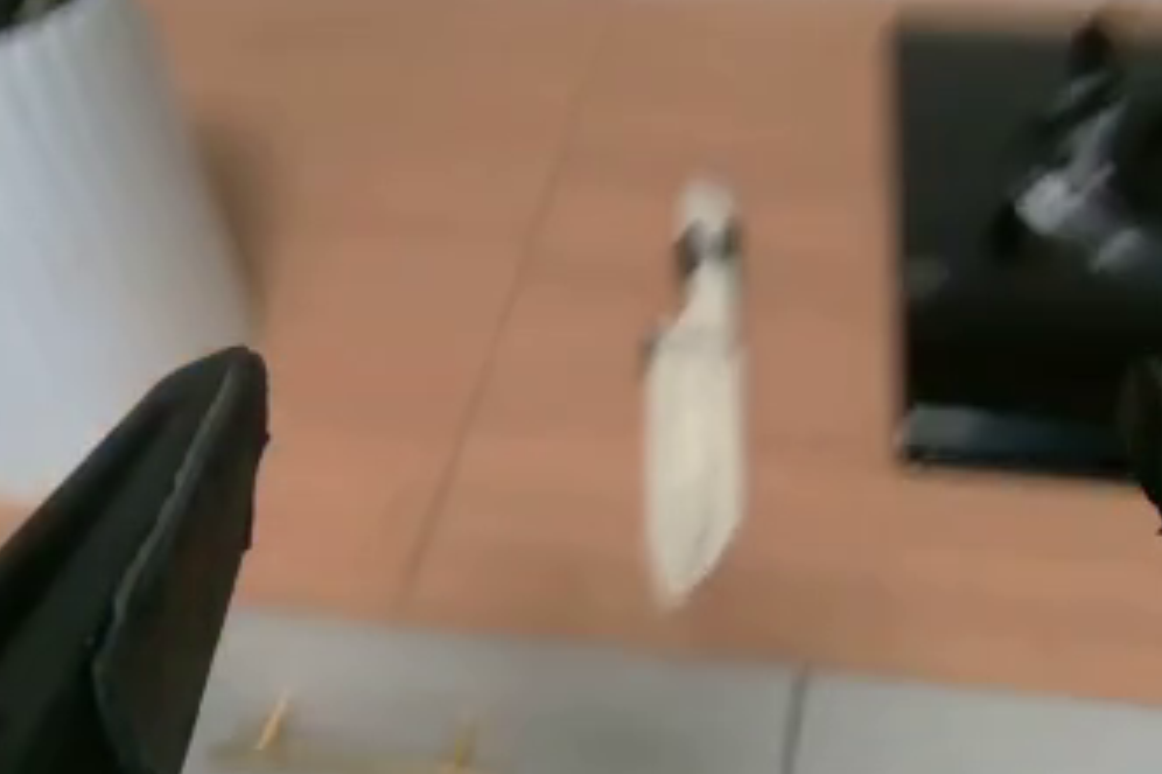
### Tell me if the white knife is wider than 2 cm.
yes

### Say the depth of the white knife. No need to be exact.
~51 cm

